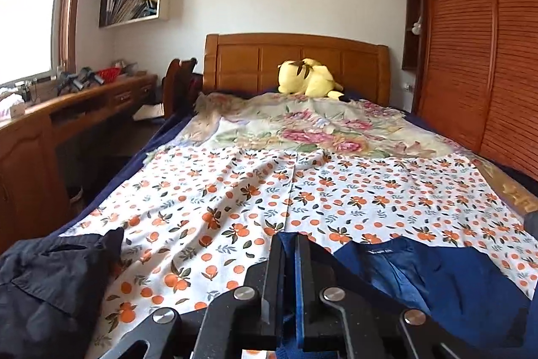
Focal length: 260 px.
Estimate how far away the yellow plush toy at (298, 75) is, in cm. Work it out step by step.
Real span ~ 36.4 cm
Endpoints: (278, 74), (334, 79)
Apparent span = sqrt((334 - 278)**2 + (79 - 74)**2) = 56 px
Depth = focal length * real span / apparent span = 260 * 36.4 / 56 = 169.0 cm
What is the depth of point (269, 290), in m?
0.079
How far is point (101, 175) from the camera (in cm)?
107.8
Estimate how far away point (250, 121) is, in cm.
128.1
